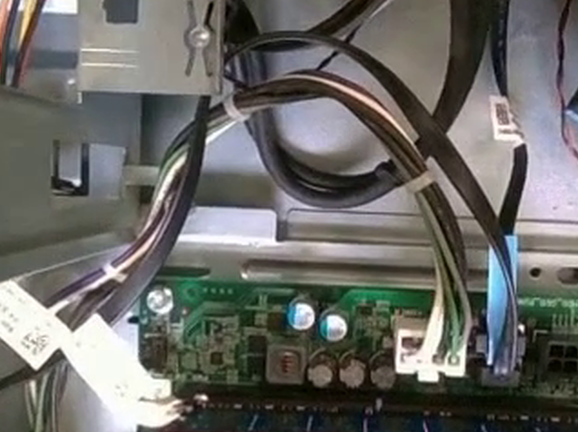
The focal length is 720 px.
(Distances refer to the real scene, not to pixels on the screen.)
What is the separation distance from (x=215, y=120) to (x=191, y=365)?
0.079 meters

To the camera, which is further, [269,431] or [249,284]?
[249,284]

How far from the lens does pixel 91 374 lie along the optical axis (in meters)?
0.189

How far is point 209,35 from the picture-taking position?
0.169 meters

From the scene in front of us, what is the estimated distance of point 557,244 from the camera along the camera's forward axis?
0.217 meters

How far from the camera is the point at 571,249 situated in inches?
8.53

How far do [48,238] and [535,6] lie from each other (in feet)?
0.503

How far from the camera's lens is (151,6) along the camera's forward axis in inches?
6.69

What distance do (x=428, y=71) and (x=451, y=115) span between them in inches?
1.36

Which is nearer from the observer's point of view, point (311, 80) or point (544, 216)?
point (311, 80)

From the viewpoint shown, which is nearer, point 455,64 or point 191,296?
point 455,64

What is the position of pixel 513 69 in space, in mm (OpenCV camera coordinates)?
(69, -45, 215)

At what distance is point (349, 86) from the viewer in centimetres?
16.2

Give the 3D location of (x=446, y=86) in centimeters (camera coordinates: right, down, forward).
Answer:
(4.0, -3.3, 17.9)

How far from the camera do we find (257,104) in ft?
0.577

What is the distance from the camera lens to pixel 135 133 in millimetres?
217

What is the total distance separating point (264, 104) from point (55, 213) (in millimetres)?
54

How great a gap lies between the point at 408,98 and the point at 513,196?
0.052 meters

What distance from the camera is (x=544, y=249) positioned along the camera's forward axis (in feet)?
0.715

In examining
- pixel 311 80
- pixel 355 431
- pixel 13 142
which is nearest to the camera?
pixel 13 142

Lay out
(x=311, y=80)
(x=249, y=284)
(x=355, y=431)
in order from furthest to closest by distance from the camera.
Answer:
(x=249, y=284) → (x=355, y=431) → (x=311, y=80)

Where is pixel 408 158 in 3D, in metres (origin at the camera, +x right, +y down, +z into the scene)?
(0.026, -0.012, 0.154)

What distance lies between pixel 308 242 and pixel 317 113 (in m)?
0.040
